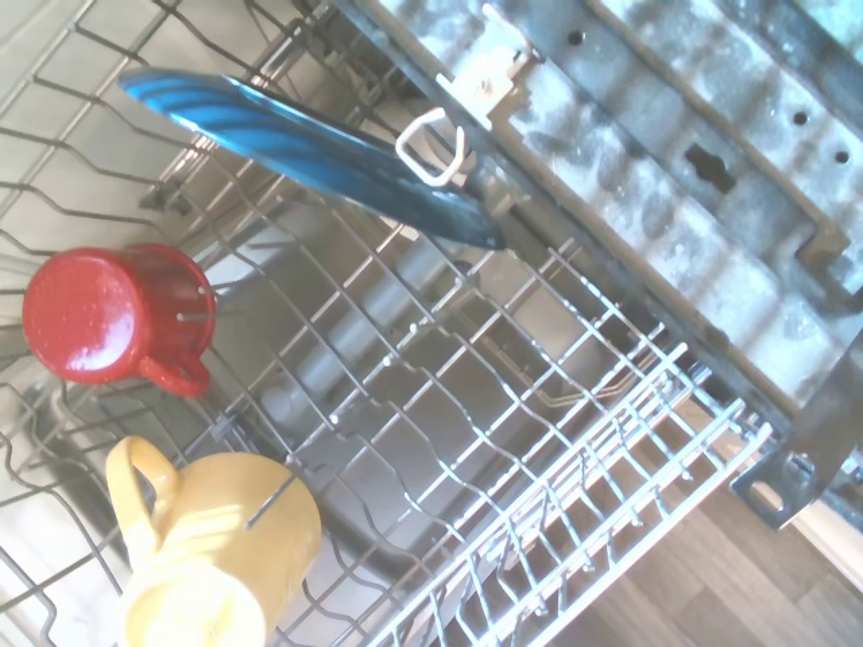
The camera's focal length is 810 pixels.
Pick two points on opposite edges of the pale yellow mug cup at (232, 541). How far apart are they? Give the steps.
Real span ~ 12.0 cm
Opposite edges: (123, 541), (320, 541)
Apparent span = 320 - 123 = 197 px
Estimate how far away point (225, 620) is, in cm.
43.6
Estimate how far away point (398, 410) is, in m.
0.57
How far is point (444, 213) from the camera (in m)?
0.41
